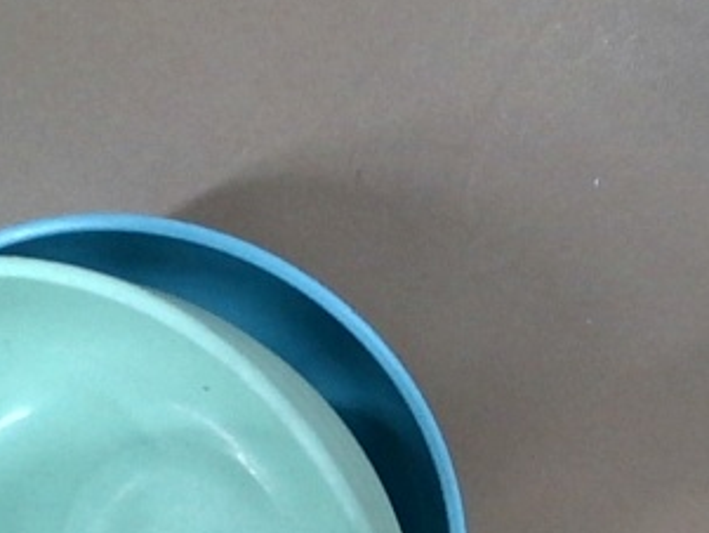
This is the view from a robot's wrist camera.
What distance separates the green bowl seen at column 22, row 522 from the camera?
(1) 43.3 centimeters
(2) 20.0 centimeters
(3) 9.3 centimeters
(2) 20.0 centimeters
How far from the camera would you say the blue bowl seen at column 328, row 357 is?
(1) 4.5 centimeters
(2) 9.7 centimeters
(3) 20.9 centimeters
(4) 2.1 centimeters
(3) 20.9 centimeters
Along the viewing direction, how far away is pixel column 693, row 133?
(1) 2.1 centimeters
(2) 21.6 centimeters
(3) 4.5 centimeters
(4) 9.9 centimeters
(2) 21.6 centimeters
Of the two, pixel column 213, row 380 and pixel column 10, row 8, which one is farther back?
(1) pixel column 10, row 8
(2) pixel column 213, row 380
(1) pixel column 10, row 8
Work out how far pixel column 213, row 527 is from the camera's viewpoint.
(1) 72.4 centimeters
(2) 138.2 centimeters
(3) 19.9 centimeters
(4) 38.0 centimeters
(3) 19.9 centimeters
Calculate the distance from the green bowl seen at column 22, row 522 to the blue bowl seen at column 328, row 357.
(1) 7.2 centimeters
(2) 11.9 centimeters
(1) 7.2 centimeters
